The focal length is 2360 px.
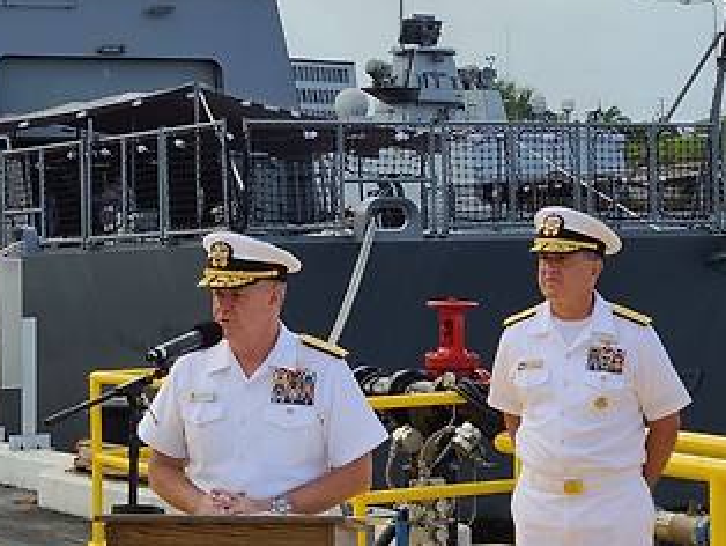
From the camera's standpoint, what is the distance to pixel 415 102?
31.7 metres

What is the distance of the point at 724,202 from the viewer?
16.6 meters

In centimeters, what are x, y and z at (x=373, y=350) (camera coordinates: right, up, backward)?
(7, -50, -1536)

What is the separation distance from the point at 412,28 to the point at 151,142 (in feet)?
48.6

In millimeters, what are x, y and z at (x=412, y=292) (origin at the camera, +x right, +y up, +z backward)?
(323, -128, -15369)

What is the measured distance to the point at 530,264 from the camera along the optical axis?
15.5m

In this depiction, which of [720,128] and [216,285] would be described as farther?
[720,128]

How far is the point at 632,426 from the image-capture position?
588 centimetres

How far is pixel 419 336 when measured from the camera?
609 inches

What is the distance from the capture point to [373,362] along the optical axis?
15381 millimetres

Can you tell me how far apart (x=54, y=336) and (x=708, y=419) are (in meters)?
4.68

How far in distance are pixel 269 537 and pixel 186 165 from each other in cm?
1152

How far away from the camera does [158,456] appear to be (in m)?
5.52

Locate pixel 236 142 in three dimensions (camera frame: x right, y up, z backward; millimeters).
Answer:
(-840, 870, -15668)

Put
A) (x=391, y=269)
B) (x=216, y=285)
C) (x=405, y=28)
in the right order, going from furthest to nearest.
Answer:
1. (x=405, y=28)
2. (x=391, y=269)
3. (x=216, y=285)

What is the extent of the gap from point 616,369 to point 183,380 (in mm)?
1124

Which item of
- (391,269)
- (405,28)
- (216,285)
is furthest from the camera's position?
(405,28)

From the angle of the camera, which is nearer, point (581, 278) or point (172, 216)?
point (581, 278)

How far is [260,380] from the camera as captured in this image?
17.6 feet

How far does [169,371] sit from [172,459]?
34 centimetres

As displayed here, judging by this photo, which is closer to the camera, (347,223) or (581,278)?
(581,278)

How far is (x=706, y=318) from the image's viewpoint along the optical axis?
16.5 metres

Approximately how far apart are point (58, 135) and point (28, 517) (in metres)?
9.44
